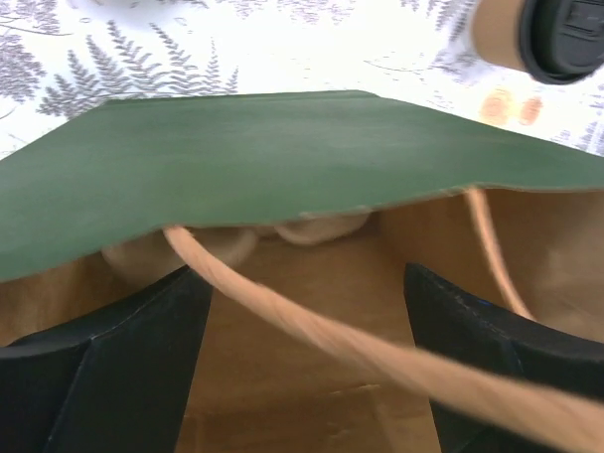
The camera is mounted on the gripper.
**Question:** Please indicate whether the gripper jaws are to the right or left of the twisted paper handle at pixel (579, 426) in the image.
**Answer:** Left

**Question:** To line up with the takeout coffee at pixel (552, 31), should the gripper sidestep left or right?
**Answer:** Right

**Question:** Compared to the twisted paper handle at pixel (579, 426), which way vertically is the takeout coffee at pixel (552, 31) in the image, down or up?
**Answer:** Up

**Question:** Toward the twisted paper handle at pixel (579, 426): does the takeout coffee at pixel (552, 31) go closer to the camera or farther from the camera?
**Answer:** Closer

